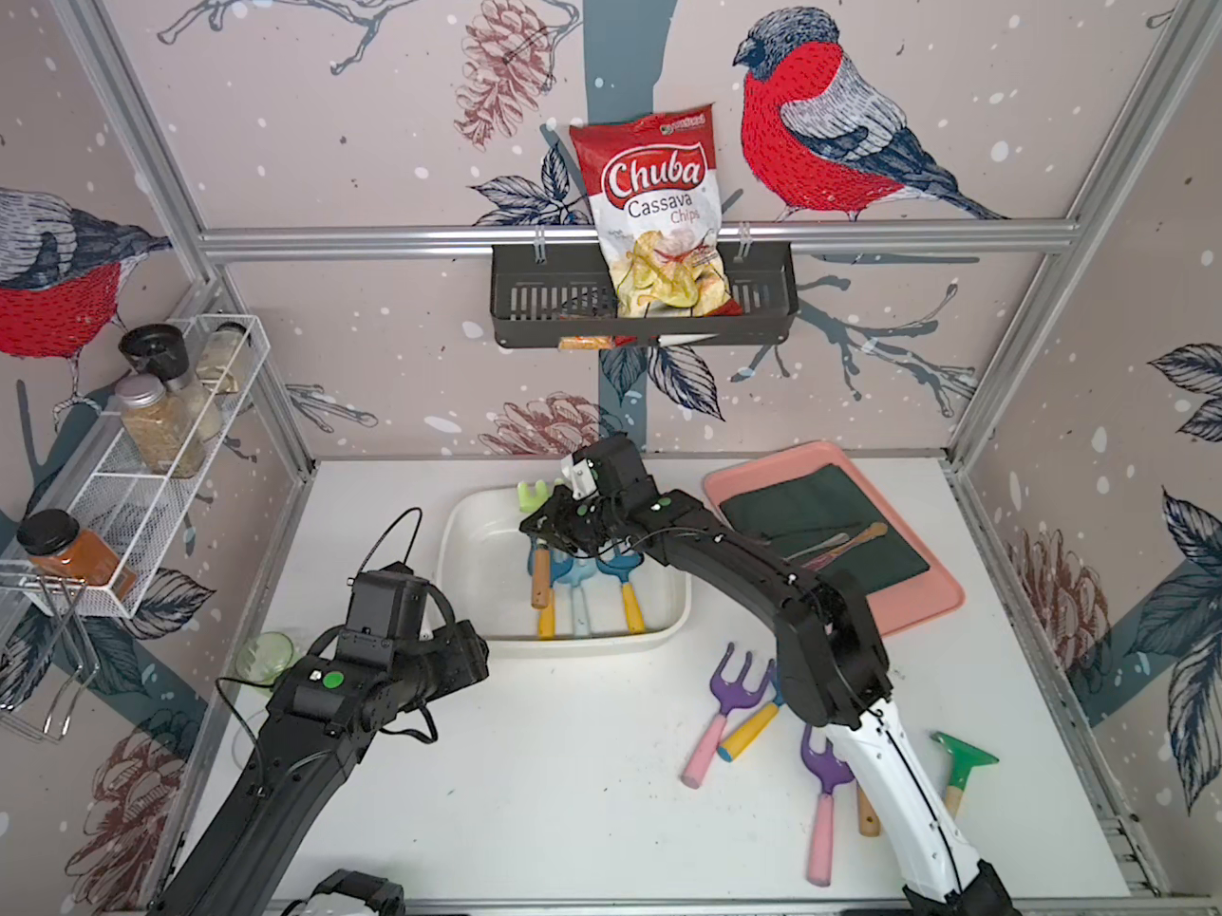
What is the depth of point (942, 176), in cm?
92.1
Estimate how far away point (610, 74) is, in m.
0.835
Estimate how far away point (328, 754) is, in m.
0.500
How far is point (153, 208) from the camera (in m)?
0.884
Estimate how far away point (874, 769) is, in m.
0.648
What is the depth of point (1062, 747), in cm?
89.7
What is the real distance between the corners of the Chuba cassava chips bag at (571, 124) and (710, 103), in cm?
17.6
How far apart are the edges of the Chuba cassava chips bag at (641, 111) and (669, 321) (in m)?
0.249
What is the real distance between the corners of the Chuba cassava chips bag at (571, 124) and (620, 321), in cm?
23.6
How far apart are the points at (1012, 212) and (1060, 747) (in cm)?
72.5
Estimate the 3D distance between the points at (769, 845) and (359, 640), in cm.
55.1
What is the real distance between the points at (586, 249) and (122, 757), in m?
0.852
